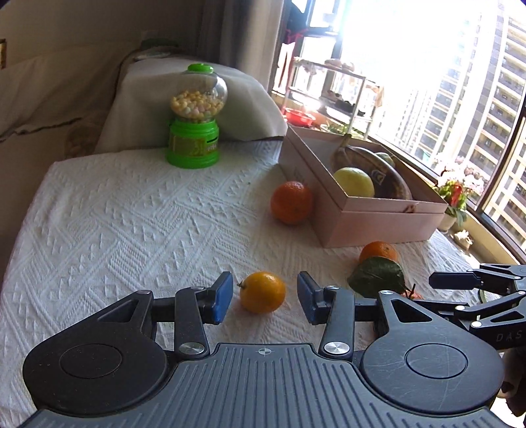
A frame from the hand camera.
1. Is the orange @ (291,201) less wide than 2 cm? Answer yes or no.
No
2. What horizontal direction, left or right, takes the white textured cloth @ (114,225) to the orange @ (291,201) in this picture?
right
3. Compared with the white textured cloth @ (114,225), is the pink box @ (342,220) on the right or the left in the picture?
right
